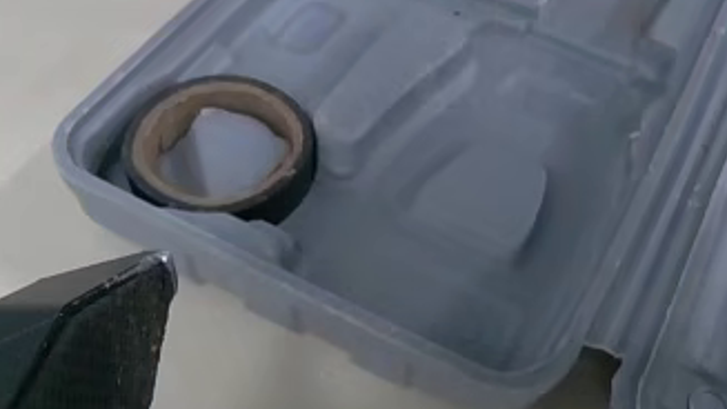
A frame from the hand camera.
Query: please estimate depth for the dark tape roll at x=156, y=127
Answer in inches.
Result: about 7.9 in
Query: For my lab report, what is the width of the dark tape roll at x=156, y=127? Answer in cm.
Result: about 4.3 cm
